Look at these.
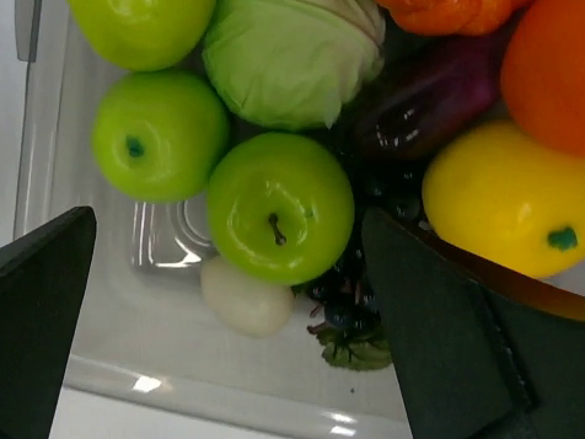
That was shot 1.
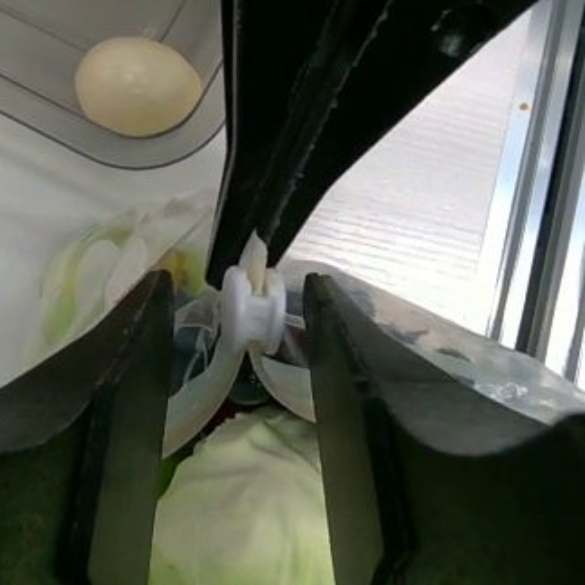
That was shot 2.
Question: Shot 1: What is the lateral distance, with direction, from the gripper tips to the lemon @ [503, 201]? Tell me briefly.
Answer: 12.3 cm to the right, approximately.

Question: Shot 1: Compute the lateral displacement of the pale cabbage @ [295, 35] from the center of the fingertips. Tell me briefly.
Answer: Something like 3.2 cm to the right.

